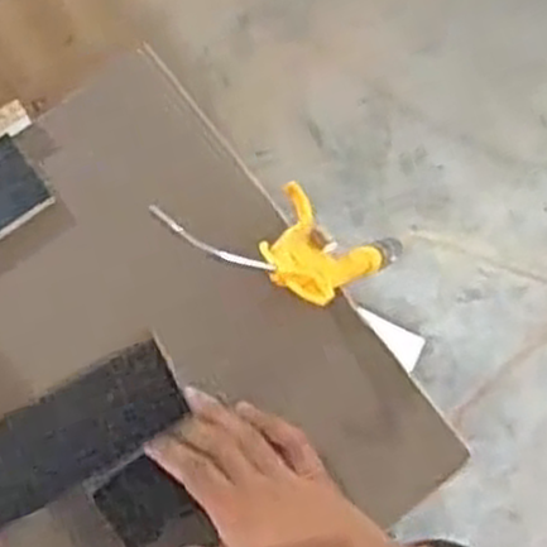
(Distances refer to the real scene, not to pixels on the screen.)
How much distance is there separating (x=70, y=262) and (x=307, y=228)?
0.565 ft

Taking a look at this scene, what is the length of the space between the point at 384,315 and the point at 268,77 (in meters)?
0.435

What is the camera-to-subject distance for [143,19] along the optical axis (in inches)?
66.33

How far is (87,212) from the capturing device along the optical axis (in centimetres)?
71.9

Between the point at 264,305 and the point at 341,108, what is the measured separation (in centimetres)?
96.1

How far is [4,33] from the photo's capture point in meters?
1.498

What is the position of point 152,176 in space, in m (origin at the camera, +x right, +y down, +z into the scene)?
(-0.088, -0.071, 0.722)

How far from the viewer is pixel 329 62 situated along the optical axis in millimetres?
1641

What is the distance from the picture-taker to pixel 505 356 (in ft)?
5.273

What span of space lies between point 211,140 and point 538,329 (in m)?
1.020

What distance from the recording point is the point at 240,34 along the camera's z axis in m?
1.690

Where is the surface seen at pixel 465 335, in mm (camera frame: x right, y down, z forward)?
(292, 90, 1597)

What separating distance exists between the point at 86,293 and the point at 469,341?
98.5cm

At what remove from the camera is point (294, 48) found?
165.7cm

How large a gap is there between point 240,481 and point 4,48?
1048 mm

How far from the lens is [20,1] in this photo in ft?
4.948

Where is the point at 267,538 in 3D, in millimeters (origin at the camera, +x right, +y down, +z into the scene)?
(-5, 162, 650)

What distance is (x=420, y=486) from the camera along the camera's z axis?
2.324ft
